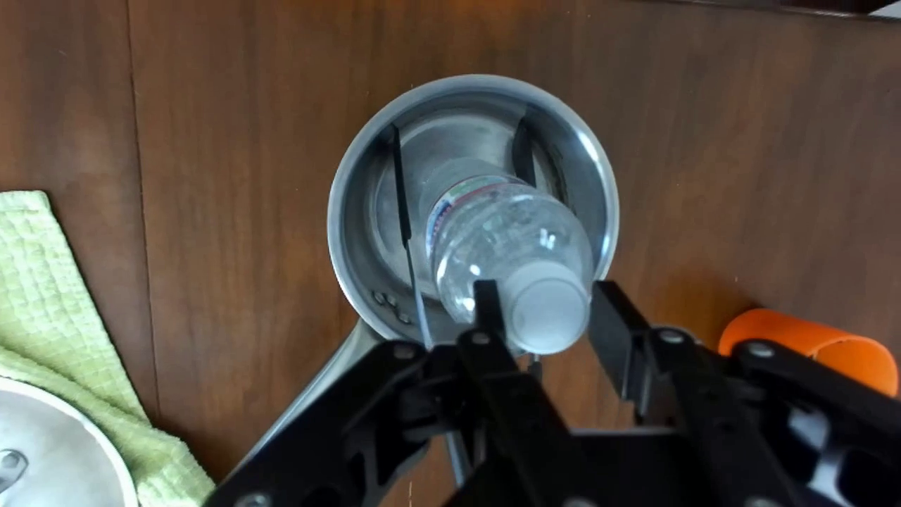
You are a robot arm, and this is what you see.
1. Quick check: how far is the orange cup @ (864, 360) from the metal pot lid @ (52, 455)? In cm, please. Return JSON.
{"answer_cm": 52.7}
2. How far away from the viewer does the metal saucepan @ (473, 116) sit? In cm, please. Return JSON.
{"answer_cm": 31.6}
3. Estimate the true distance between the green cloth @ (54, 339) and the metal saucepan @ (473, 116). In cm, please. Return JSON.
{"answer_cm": 30.8}
